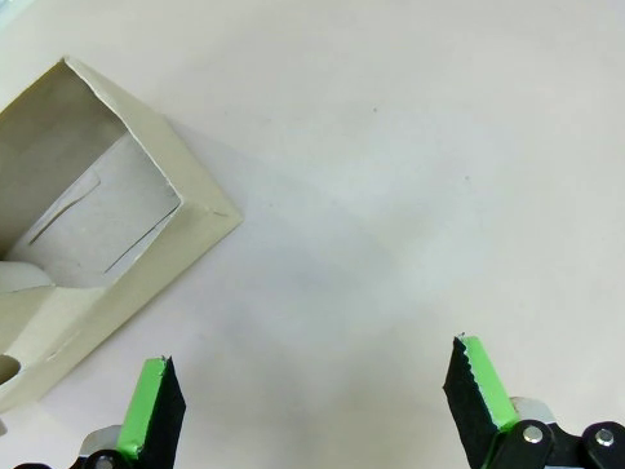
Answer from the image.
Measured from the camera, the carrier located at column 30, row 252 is 25 centimeters away.
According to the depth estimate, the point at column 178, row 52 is 25 centimeters from the camera.
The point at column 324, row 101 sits 24 centimeters from the camera.
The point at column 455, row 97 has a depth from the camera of 24 centimeters.
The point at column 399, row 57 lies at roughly 24 centimeters from the camera.
